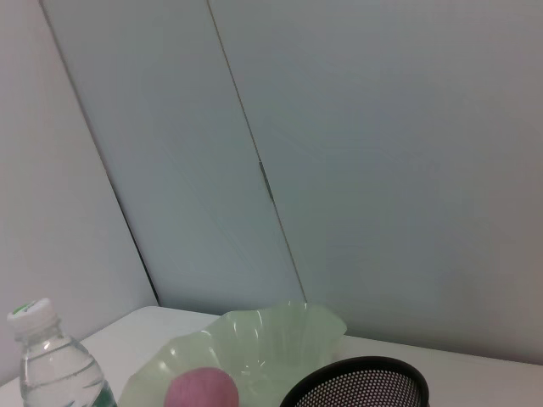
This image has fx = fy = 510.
Estimate depth: the peach seen at (201, 391). A rough figure will do. Approx. 44 centimeters
Identify whichever of the pale green fruit plate seen at (246, 348) and the spot at pixel (77, 275) lies farther from the camera. The spot at pixel (77, 275)
Compare the depth of the spot at pixel (401, 275) and the spot at pixel (134, 164); which is closer to the camera? The spot at pixel (401, 275)
How far is the spot at pixel (425, 223) from me, looking through this camera? A rough figure will do. Approx. 46 centimeters
Give me the depth of the spot at pixel (169, 197). A rough figure will do. Approx. 76 centimeters
Between the peach seen at (201, 391) and the spot at pixel (425, 223), how far is it? A rough figure will do. Approx. 24 centimeters
Check: the spot at pixel (249, 197) nearer than 48 centimeters to camera? Answer yes or no. No
